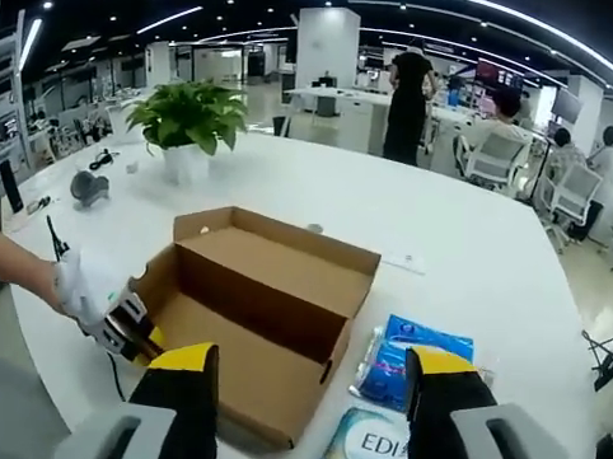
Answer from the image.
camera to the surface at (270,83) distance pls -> 5.44 metres.
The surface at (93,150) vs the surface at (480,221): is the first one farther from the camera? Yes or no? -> Yes.
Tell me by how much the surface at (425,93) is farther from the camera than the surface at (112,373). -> 1.99 metres.
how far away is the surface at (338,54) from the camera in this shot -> 4.62 metres.
